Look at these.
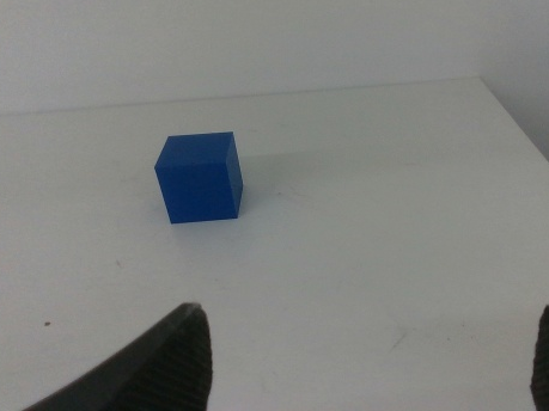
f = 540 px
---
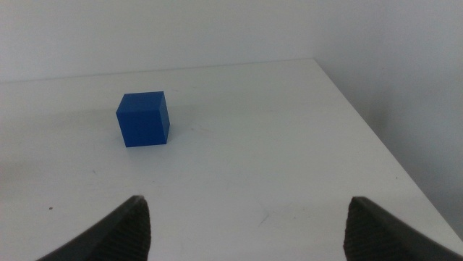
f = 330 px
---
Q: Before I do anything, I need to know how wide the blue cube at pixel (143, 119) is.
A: roughly 2.5 in
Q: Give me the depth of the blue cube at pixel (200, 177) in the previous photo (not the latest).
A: roughly 15.4 in
